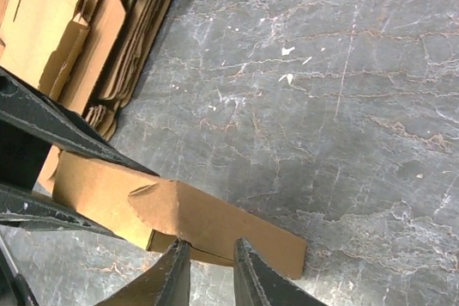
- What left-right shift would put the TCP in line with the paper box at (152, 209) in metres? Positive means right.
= -0.023
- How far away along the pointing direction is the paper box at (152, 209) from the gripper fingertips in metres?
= 0.006
